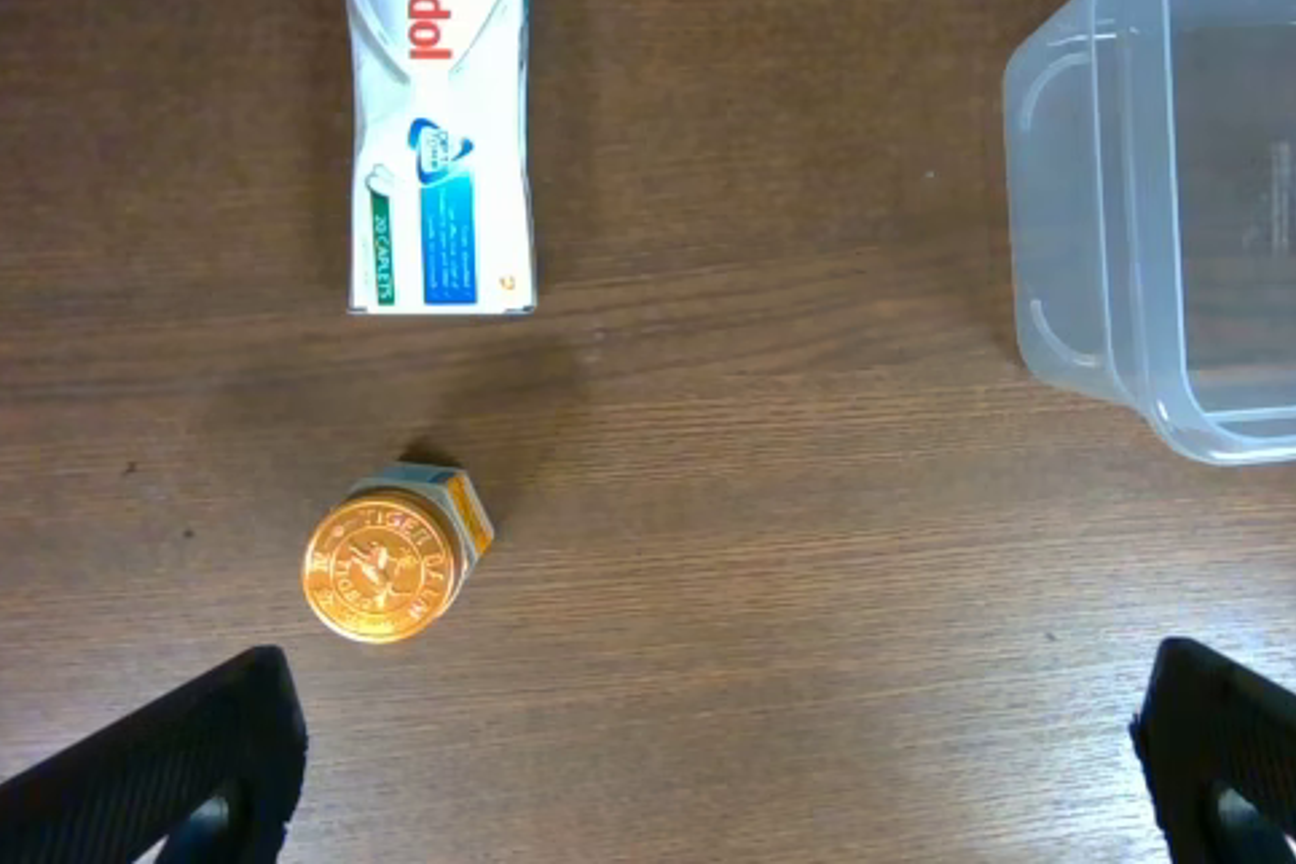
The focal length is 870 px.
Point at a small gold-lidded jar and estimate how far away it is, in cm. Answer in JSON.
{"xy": [401, 540], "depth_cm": 22.1}
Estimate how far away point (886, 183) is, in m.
0.280
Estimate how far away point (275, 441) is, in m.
0.268
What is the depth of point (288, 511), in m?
0.270
